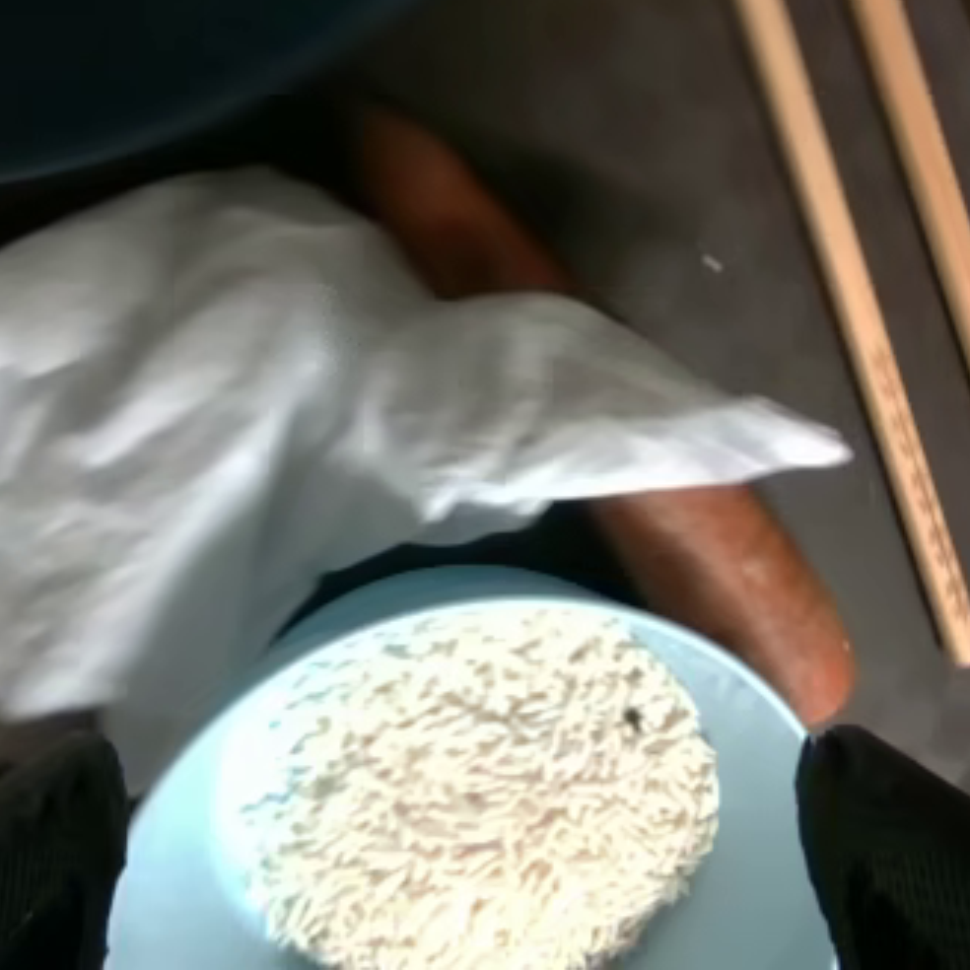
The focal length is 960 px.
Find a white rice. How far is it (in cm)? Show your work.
Position in the image: (480, 832)
Opposite edges: (279, 789), (717, 789)
Span in pixels = 717 - 279 = 438 px
True span: about 8.2 cm
Distance from the camera = focal length * true span / span in pixels = 960 * 8.2 / 438 = 18.0 cm
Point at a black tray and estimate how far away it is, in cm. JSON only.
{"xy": [566, 57], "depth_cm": 16.5}
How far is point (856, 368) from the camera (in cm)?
18.4
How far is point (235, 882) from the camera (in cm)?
18.0
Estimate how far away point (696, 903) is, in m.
0.185
